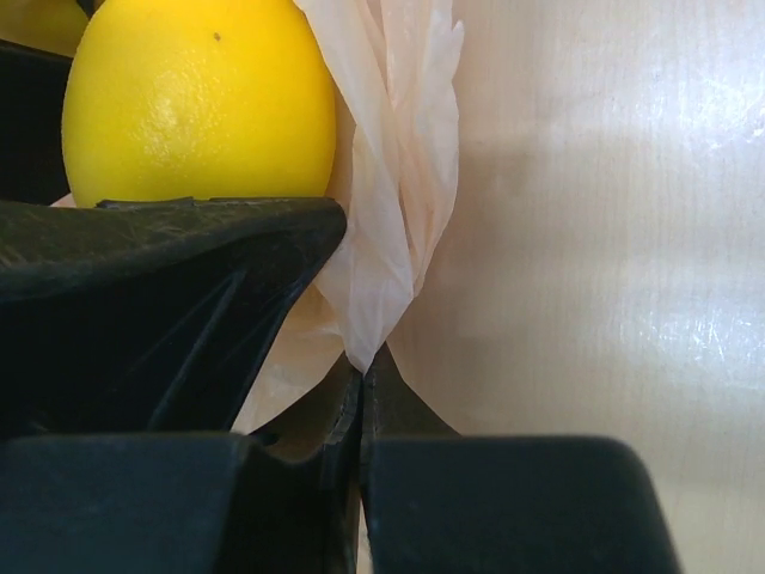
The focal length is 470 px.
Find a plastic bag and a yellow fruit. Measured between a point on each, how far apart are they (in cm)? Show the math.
Plastic bag: pixel (391, 50), depth ≈ 12.2 cm
Yellow fruit: pixel (200, 98), depth ≈ 9.8 cm
Difference in the image plane ≈ 4.6 cm
Depth difference = 12.2 - 9.8 = 2.4 cm
Straight-line distance = sqrt(difference in the image plane^2 + depth difference^2) = sqrt(4.6^2 + 2.4^2) = 5.2 cm
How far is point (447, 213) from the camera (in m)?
0.129
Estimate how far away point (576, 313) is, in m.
0.134
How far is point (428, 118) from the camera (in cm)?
12.2
